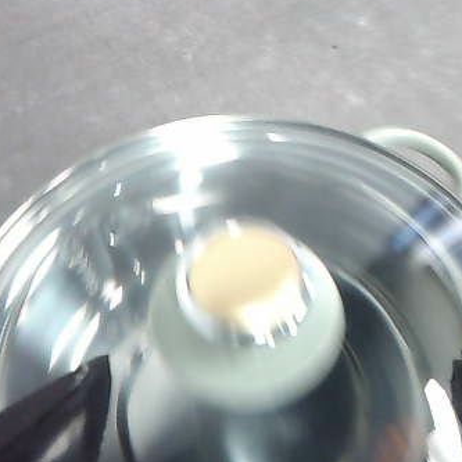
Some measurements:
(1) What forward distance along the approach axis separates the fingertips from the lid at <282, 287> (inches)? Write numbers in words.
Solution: Three inches.
